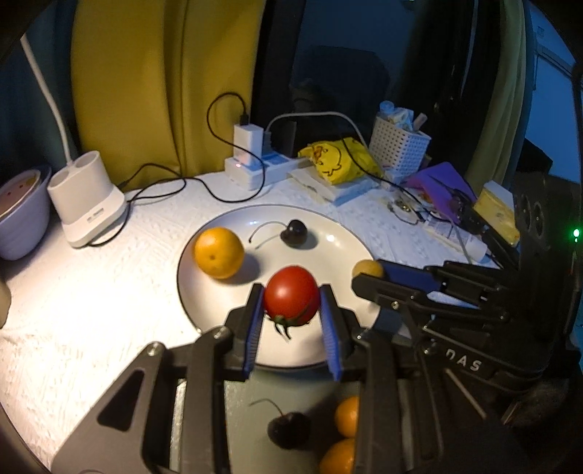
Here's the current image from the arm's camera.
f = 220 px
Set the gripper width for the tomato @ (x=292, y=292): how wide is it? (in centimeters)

3.0 cm

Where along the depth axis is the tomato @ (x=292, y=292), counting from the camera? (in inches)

4.1 in

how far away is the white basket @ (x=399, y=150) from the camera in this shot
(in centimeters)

37.2 cm

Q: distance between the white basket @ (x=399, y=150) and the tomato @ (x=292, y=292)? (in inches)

15.4 in

